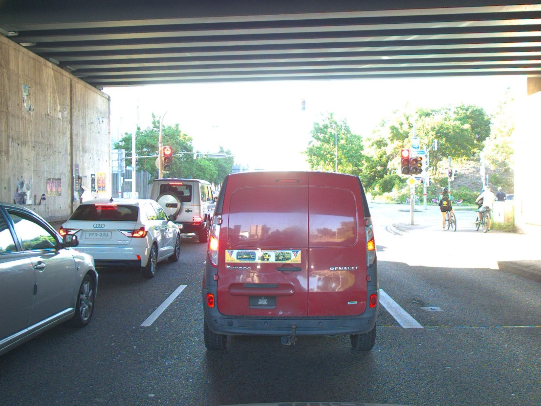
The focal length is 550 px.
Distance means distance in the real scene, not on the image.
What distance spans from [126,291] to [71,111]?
9435 millimetres

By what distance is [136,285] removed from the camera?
949 cm

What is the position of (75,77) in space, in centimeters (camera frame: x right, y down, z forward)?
(-594, -363, 1688)

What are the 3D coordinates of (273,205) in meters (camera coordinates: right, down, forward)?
(0.03, 0.02, 5.13)

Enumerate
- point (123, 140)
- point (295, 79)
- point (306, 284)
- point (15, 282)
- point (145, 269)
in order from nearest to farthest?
point (15, 282)
point (306, 284)
point (145, 269)
point (295, 79)
point (123, 140)

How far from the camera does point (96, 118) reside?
18798mm

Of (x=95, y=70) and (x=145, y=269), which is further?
(x=95, y=70)

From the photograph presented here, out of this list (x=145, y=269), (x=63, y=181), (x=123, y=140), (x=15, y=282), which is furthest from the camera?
(x=123, y=140)

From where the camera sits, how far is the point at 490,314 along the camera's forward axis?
7.22 m

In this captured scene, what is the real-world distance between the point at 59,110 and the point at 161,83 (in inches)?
188

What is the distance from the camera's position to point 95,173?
18616 millimetres

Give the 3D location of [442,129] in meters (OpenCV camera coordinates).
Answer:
(21.65, -8.84, 67.93)

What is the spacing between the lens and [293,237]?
5.05 meters

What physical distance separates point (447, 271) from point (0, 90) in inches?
415

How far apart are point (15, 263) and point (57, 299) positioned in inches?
40.0

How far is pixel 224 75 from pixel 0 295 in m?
14.6

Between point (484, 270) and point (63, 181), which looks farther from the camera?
point (63, 181)

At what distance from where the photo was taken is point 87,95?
58.8ft

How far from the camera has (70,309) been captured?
6.52 metres

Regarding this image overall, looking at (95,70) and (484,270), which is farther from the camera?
(95,70)

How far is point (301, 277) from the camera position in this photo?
502cm

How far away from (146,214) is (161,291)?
6.43ft

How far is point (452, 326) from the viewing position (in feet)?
21.5
